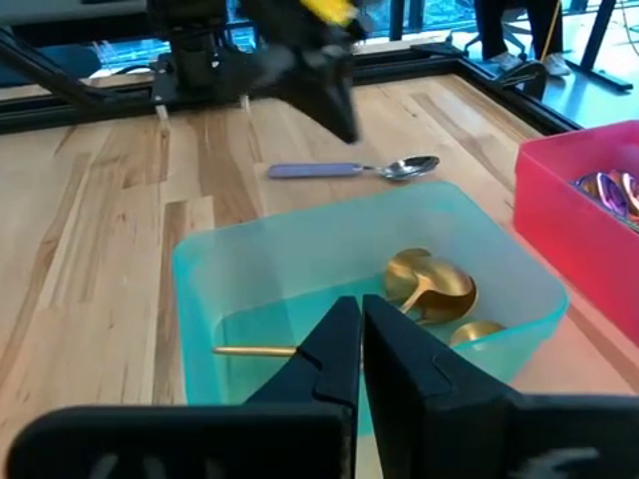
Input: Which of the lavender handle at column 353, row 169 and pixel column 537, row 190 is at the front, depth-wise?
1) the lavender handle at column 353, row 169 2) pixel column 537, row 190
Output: 2)
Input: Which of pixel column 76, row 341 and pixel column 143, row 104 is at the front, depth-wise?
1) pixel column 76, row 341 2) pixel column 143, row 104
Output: 1)
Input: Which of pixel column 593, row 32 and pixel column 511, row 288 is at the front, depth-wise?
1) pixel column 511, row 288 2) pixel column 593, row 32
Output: 1)
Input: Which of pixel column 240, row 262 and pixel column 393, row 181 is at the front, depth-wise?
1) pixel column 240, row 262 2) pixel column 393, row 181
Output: 1)
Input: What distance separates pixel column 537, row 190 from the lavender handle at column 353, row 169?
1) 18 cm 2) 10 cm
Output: 1)
